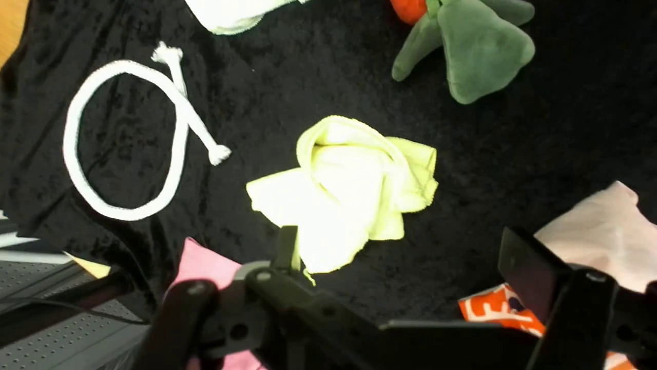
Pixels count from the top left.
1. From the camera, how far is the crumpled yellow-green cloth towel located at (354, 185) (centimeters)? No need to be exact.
33 cm
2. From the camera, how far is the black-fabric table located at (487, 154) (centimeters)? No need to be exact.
35 cm
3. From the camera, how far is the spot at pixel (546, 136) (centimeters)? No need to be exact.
34 cm
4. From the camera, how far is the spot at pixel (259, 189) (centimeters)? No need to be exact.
39 cm
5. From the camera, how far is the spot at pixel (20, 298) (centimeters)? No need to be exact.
94 cm
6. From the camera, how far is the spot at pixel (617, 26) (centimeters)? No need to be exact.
32 cm
